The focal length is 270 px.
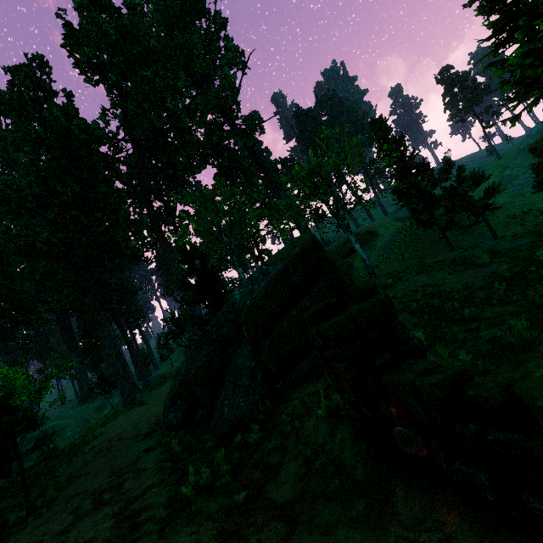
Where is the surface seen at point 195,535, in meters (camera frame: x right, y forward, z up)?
(-1.14, 4.08, -3.97)

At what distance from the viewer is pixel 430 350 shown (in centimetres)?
680

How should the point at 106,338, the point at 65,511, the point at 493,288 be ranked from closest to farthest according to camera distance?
the point at 65,511
the point at 493,288
the point at 106,338

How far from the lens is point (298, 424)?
19.8ft

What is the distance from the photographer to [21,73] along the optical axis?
91.8ft

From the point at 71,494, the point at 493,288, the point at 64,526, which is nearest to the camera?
the point at 64,526

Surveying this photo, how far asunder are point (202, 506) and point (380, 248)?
3358 centimetres

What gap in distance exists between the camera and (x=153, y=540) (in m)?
4.37

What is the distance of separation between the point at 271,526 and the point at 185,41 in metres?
43.6

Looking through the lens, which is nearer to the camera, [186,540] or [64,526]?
[186,540]

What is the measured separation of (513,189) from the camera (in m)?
40.4

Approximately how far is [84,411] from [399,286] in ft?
141

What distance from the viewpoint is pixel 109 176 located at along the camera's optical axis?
2586 centimetres

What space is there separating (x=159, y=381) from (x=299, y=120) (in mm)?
56124

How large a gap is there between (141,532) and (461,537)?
5132 mm

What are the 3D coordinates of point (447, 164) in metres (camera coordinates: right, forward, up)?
(15.86, 24.45, 9.67)

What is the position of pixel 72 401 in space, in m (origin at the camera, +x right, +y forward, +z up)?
(-47.72, 65.12, -31.24)

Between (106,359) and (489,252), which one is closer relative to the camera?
(489,252)

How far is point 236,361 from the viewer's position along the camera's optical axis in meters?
8.43

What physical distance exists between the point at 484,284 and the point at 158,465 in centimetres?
1222

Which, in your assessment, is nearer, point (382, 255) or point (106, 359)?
point (382, 255)

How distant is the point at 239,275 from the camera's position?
28.8 m

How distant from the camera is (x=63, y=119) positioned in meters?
25.0
